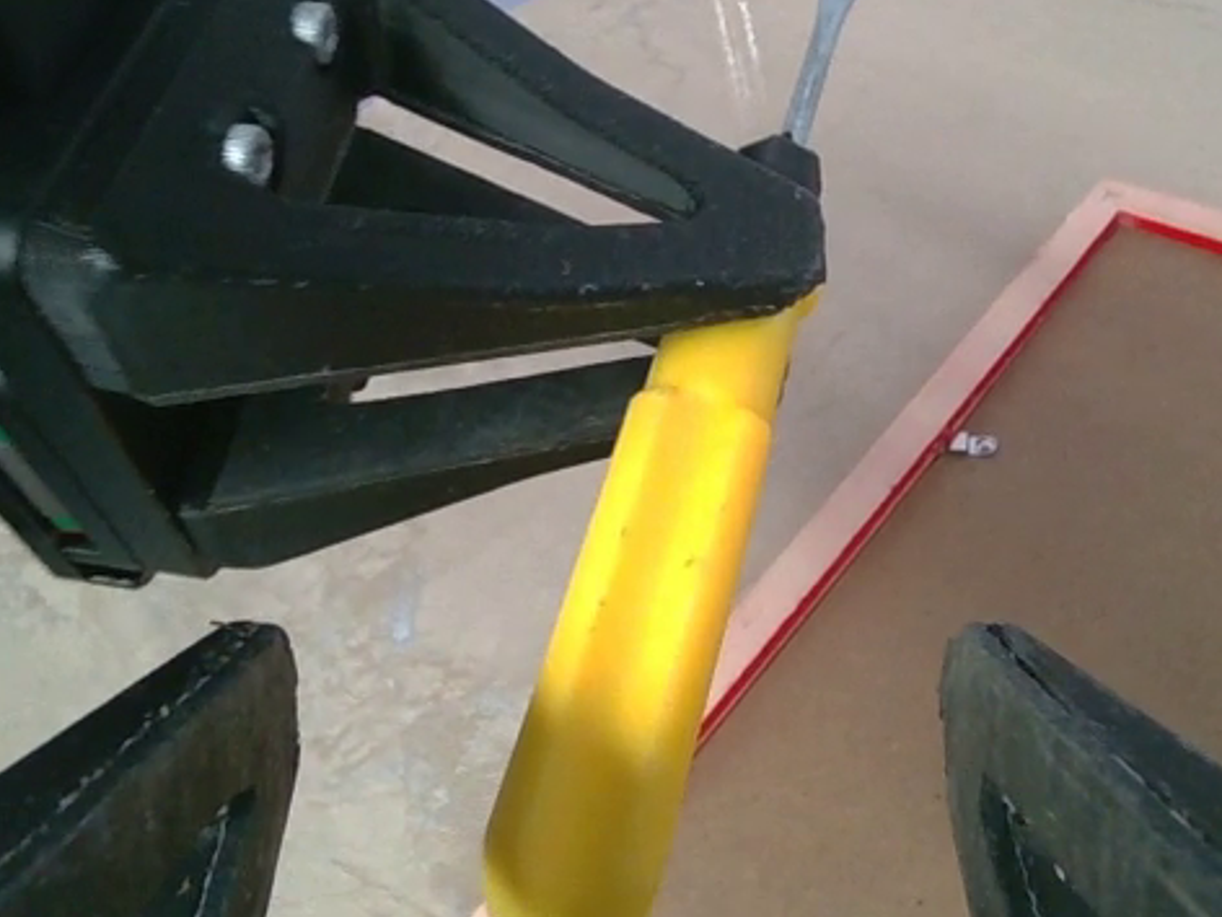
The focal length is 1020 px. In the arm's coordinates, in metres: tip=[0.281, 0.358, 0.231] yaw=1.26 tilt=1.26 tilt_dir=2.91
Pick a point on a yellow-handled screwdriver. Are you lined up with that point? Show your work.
Yellow-handled screwdriver: at (586, 817)
Going straight down, the gripper lands at: (618, 684)
Gap right in the image ≈ -0.004 m
Gap up in the image ≈ -0.012 m
Image right, in the arm's axes = (cos(yaw), sin(yaw)) = (cos(1.26), sin(1.26)) = (0.306, 0.952)
Image up, in the arm's axes = (-sin(yaw), cos(yaw)) = (-0.952, 0.306)
Move = gap right * image right + gap up * image up = -0.004 * (0.306, 0.952) + (-0.012) * (-0.952, 0.306) = (0.010, -0.007) m
Target = tip + move = (0.281, 0.358) + (0.010, -0.007) = (0.291, 0.351) m
Length of the move = sqrt(0.010^2 + (-0.007)^2) = 0.012 m
Lined up (within 0.02 m)? 0.012 < 0.02, so yes
